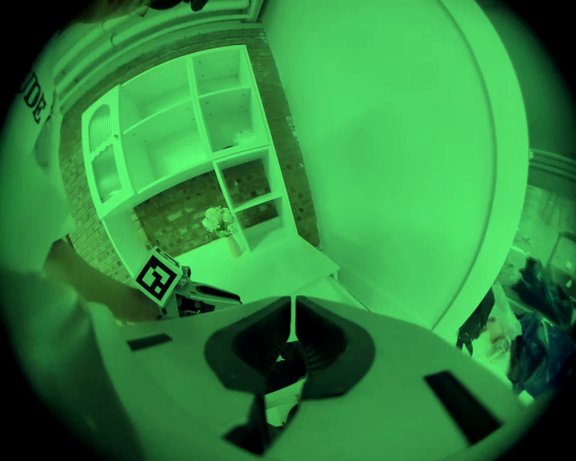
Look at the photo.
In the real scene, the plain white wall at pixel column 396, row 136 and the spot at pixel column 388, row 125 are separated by 5 centimetres, point to point.
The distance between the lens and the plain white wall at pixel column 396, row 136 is 37 centimetres.
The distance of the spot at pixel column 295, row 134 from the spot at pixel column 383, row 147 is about 71 centimetres.
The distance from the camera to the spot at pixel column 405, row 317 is 58 centimetres.
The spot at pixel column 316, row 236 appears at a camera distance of 125 centimetres.
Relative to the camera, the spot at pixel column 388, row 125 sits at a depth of 37 centimetres.
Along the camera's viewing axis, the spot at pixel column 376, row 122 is 41 centimetres out.
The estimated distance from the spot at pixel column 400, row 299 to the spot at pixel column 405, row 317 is 14 centimetres.
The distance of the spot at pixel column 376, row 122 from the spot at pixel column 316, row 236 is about 98 centimetres.
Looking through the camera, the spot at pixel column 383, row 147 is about 43 centimetres away.
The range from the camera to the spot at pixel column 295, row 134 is 92 centimetres.
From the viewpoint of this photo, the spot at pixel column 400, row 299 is 60 centimetres away.
